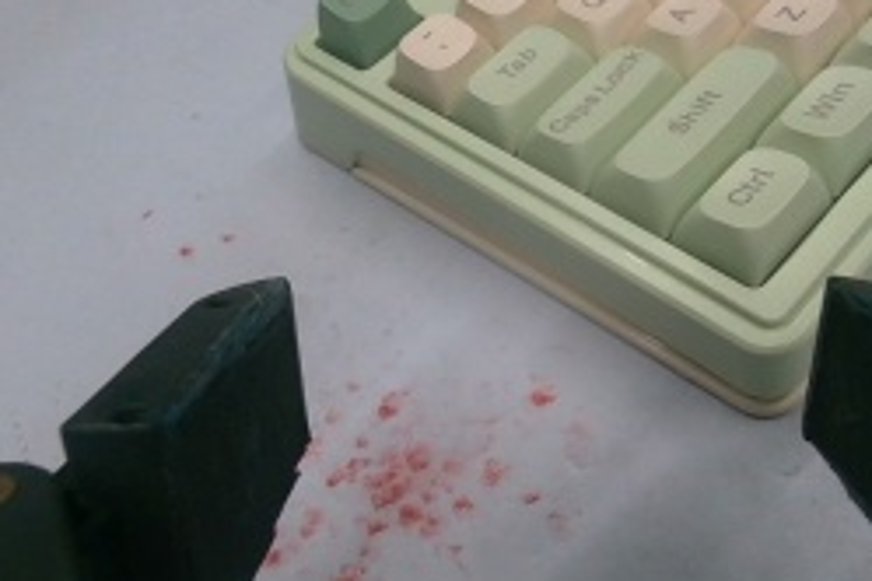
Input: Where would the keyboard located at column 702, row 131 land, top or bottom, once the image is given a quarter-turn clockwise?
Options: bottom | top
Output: bottom
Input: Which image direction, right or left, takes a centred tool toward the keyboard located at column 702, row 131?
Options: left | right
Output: right
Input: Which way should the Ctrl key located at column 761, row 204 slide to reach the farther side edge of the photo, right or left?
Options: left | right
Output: left
